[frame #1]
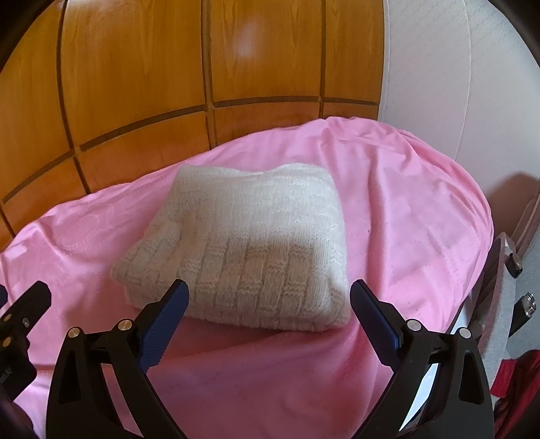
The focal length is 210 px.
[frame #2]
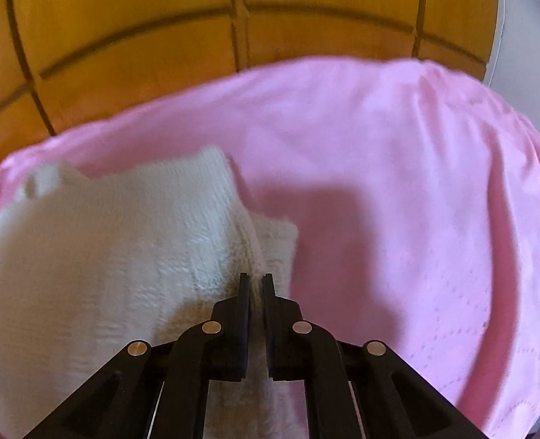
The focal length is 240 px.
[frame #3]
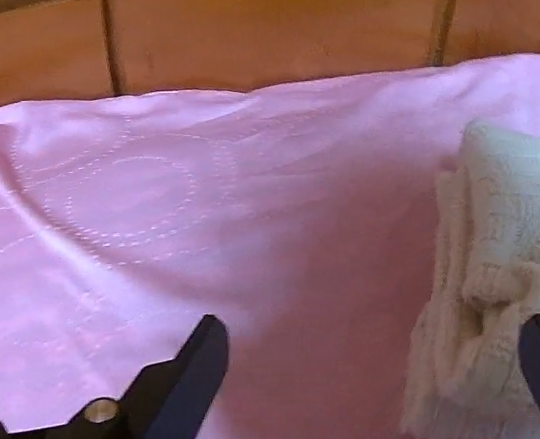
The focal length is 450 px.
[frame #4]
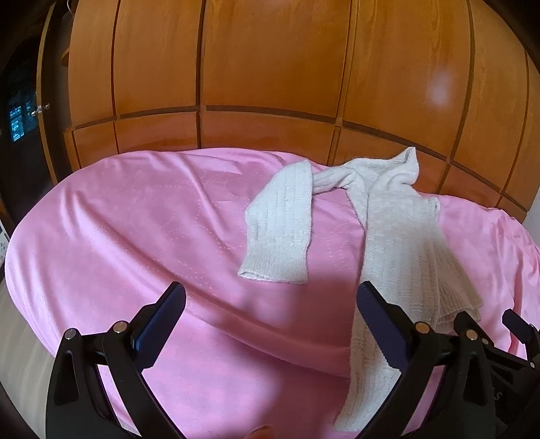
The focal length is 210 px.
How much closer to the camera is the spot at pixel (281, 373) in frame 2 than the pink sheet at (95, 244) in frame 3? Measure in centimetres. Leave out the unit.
24.2

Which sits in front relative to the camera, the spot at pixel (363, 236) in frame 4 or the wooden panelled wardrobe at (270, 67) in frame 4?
spot at pixel (363, 236) in frame 4

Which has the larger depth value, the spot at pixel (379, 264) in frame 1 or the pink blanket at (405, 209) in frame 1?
pink blanket at (405, 209) in frame 1

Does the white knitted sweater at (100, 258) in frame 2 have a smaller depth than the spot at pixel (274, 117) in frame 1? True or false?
True.

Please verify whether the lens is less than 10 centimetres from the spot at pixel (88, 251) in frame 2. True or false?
False.

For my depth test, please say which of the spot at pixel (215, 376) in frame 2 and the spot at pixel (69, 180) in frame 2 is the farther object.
spot at pixel (69, 180) in frame 2

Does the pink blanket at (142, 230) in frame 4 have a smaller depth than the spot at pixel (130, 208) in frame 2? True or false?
False.

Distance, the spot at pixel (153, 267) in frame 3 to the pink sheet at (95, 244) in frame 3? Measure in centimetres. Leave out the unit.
5.1

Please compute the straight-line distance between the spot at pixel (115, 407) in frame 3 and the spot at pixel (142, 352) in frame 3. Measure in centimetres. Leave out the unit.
18.1

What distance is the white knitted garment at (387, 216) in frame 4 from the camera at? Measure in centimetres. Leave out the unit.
30.2

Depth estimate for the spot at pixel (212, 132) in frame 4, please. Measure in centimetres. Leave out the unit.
53.0

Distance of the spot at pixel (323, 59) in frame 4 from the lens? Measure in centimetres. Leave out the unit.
36.8

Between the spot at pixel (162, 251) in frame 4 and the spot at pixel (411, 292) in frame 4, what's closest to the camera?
spot at pixel (411, 292) in frame 4

